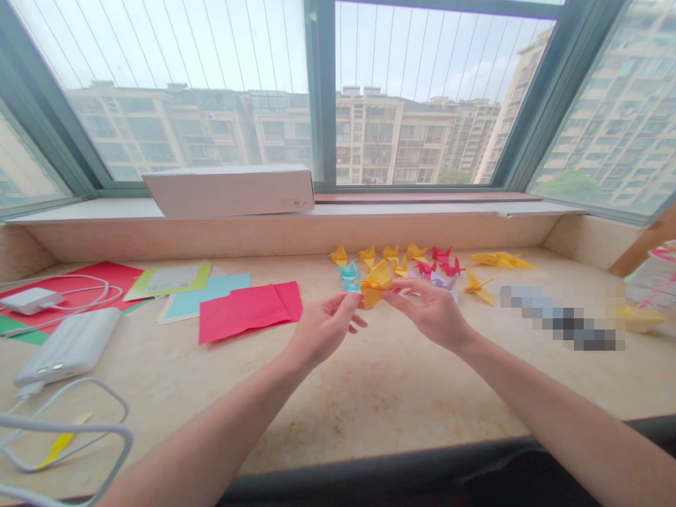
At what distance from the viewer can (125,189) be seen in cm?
76.4

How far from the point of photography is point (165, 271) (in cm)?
57.8

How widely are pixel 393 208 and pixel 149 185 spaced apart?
2.007 ft

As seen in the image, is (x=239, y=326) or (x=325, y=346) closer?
(x=325, y=346)

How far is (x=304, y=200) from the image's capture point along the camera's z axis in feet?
1.834

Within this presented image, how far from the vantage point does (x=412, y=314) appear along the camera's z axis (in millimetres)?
278

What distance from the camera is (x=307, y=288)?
509 mm

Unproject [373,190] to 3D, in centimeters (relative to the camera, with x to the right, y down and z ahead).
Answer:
(13.5, -31.7, 83.8)

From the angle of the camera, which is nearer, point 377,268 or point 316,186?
point 377,268

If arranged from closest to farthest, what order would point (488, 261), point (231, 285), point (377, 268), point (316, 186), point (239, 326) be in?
point (377, 268) < point (239, 326) < point (231, 285) < point (488, 261) < point (316, 186)

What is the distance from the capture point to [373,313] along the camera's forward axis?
43.2 centimetres

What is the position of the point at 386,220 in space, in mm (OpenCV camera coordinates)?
(144, -129, 656)

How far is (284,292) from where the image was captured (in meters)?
0.495

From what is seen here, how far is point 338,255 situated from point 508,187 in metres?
0.811

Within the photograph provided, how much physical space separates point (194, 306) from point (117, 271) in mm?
329

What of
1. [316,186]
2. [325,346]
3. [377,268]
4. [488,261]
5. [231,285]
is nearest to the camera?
[325,346]

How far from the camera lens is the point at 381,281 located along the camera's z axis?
315 millimetres

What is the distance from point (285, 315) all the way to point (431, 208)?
58.2 cm

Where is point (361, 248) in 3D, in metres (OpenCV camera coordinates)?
(0.074, -0.022, 0.679)

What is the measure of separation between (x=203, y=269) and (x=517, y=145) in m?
1.195

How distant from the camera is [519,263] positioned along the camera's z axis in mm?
603

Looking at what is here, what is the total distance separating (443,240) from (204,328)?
2.203ft

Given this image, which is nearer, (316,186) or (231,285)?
(231,285)
